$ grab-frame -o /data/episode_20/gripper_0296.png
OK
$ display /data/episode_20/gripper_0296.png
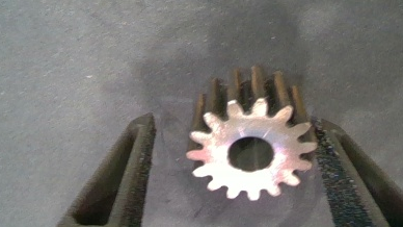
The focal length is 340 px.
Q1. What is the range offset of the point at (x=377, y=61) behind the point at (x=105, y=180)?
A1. About 2.6cm.

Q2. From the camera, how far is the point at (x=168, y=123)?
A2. Around 13.4cm.

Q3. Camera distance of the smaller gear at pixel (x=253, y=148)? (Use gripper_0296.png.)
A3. 11.5cm or so.

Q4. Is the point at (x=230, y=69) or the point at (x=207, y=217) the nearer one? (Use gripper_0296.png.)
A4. It's the point at (x=230, y=69).

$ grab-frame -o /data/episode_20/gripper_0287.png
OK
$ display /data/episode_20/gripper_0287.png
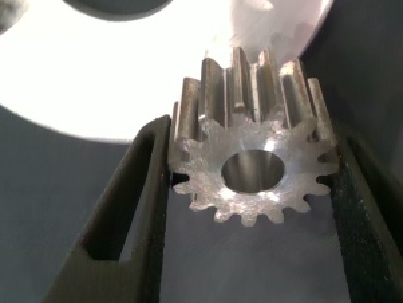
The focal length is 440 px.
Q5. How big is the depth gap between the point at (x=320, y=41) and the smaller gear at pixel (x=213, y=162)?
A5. Looks like 4.3cm.

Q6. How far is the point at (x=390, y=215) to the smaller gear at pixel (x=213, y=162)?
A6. 4.1cm

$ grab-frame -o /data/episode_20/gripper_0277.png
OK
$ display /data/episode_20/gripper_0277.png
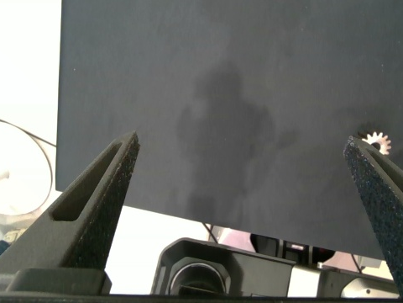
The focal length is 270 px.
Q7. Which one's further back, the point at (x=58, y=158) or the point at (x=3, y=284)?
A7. The farther one is the point at (x=58, y=158).

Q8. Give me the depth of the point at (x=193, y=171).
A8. Around 39.8cm.

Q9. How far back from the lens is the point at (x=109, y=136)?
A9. About 39.6cm from the camera.

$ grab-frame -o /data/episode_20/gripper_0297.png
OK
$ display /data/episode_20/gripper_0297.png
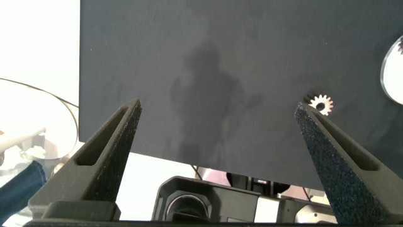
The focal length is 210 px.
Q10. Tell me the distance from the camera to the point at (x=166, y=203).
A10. I'd say 45.1cm.

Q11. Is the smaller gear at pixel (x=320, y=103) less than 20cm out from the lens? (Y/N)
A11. N

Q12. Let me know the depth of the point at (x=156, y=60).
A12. Estimated at 35.7cm.

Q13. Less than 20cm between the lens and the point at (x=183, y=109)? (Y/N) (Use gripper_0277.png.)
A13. N

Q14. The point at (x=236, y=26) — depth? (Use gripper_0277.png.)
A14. 33.7cm.

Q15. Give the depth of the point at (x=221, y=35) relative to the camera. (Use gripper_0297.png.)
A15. Depth: 34.1cm.

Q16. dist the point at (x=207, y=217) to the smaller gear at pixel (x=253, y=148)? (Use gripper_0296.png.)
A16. 6.3cm

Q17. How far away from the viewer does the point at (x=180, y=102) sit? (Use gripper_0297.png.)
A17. 37.9cm or so.

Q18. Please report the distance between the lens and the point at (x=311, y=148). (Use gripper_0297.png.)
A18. Around 10.8cm.

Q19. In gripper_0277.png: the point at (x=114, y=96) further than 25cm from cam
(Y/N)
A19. Y

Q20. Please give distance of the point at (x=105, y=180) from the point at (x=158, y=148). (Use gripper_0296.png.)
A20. approx 5.3cm

